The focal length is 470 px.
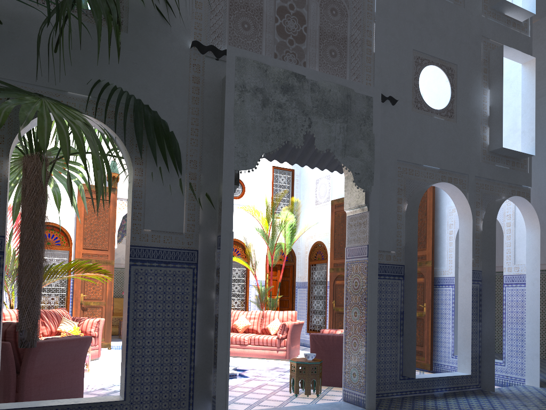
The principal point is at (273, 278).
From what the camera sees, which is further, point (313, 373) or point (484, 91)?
point (484, 91)

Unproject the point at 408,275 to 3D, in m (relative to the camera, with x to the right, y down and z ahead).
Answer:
(1.14, -0.03, 3.92)

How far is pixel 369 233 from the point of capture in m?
3.45

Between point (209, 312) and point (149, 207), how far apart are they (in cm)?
79

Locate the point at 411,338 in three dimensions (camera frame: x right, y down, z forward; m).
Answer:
(1.15, 0.49, 3.86)

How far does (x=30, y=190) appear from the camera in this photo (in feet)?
9.72

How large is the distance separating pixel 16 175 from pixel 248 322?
4.05m

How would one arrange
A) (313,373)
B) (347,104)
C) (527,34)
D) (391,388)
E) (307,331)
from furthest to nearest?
(307,331)
(527,34)
(313,373)
(391,388)
(347,104)

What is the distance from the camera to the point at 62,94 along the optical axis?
2773 mm

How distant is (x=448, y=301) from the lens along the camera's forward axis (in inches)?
222

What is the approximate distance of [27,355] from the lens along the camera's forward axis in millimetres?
3163

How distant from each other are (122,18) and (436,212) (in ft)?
14.1

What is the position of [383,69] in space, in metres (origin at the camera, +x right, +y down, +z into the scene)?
(0.92, -1.75, 3.90)

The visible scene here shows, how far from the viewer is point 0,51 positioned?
2627 millimetres

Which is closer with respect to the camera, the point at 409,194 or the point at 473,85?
the point at 409,194

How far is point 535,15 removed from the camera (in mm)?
7101

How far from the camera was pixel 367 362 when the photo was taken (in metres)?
3.41

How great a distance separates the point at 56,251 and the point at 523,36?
8.23 m

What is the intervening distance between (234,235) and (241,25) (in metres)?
5.06

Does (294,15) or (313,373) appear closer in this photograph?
(294,15)

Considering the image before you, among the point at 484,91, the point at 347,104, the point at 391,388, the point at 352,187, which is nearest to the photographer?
the point at 347,104

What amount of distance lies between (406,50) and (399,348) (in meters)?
2.55

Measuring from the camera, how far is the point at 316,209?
8.42 meters
